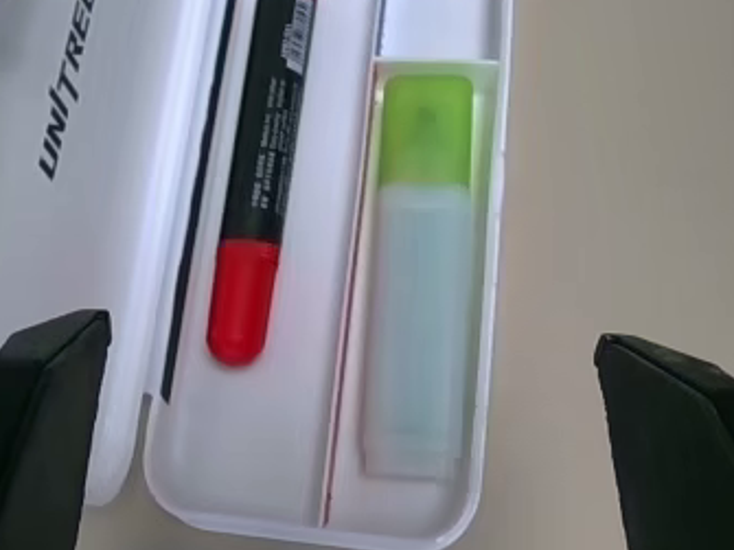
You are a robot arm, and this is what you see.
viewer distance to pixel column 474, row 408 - 22.9 centimetres
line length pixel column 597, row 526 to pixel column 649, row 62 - 13.6 centimetres
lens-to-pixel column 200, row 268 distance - 24.6 centimetres
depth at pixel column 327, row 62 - 26.8 centimetres
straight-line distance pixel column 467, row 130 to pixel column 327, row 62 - 5.0 centimetres
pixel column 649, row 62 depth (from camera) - 26.4 centimetres
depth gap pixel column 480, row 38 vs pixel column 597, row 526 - 4.9 centimetres
